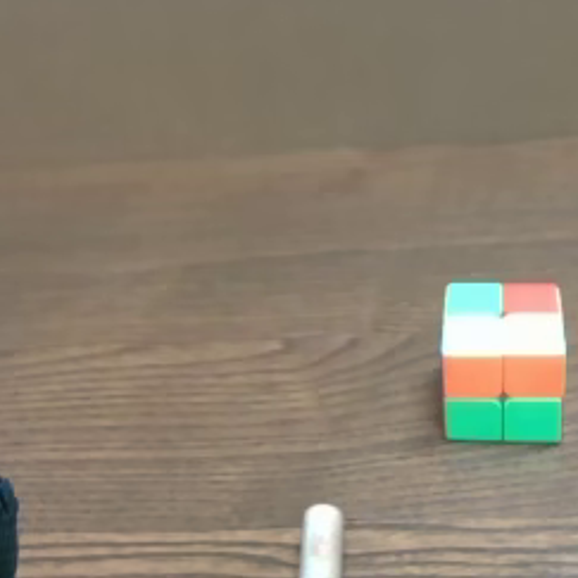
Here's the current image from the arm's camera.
<question>How wide is the colour cube at (x=503, y=319), for grasping purposes? A rough figure will do.</question>
<answer>2in</answer>
<question>Depth to the colour cube at (x=503, y=319), please.
A) 4in
B) 22in
C) 13in
D) 7in</question>
<answer>C</answer>
